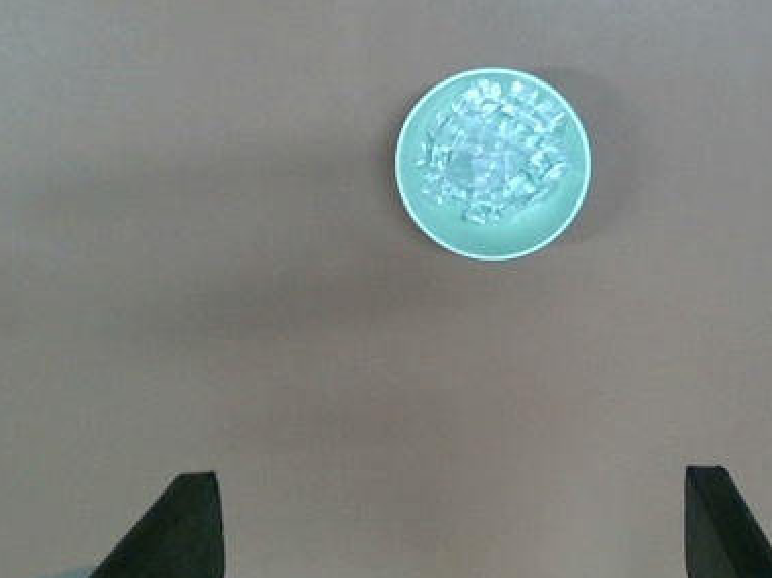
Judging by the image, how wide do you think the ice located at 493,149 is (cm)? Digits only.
10.0
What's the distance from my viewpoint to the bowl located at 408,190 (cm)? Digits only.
56.0
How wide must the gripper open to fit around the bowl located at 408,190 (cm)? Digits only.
13.8
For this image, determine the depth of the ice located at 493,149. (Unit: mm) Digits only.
566
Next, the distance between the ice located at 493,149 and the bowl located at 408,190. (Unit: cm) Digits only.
6.7
